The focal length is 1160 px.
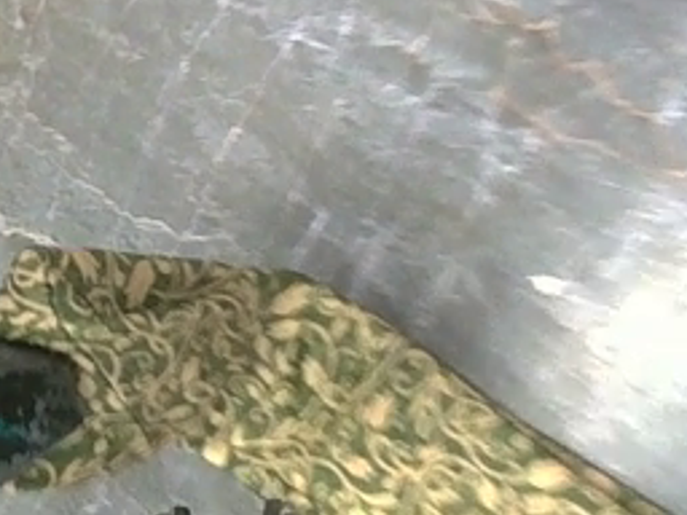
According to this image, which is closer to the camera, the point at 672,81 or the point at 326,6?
the point at 672,81

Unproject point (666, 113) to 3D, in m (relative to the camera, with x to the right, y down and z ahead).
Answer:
(0.050, -0.022, 0.191)

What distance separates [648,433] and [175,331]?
76mm

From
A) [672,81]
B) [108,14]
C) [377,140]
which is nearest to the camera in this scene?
[672,81]

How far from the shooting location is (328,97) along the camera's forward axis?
220 millimetres

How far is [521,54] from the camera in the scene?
0.204 metres

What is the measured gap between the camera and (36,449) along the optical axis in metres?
0.160

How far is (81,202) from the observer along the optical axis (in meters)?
0.245

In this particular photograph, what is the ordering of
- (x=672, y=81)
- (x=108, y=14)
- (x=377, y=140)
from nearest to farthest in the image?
(x=672, y=81), (x=377, y=140), (x=108, y=14)

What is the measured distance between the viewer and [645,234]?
0.623ft

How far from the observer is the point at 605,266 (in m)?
0.192

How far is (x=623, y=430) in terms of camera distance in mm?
186

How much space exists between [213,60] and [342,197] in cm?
4.2

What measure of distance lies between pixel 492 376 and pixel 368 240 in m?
0.034

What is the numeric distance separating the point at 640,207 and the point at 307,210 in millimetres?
61

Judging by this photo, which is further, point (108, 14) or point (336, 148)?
point (108, 14)

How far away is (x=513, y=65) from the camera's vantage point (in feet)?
0.671

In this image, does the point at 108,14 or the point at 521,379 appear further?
the point at 108,14

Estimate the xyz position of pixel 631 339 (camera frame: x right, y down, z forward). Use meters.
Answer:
(0.045, 0.013, 0.188)

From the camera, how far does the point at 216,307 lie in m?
0.187

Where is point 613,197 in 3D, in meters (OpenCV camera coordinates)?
(0.043, -0.009, 0.193)

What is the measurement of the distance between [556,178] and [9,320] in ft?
0.304
